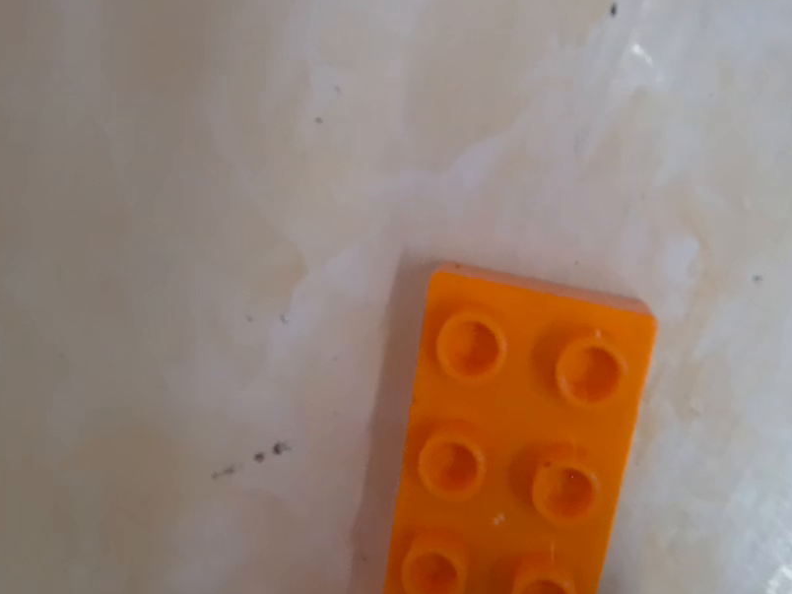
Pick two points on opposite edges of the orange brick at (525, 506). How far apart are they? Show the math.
Physical size ~ 3.1 cm
Opposite edges: (400, 482), (612, 523)
Size in pixels = sqrt((612 - 400)**2 + (523 - 482)**2) = 216 px
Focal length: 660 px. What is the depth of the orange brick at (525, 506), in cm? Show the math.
Distance from the camera = focal length * physical size / size in pixels = 660 * 3.1 / 216 = 9.5 cm
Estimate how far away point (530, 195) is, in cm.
9.6
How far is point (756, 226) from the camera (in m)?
0.093
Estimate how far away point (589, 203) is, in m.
0.095
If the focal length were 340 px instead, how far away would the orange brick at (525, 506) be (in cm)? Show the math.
Distance from the camera = focal length * physical size / size in pixels = 340 * 3.1 / 216 = 4.9 cm
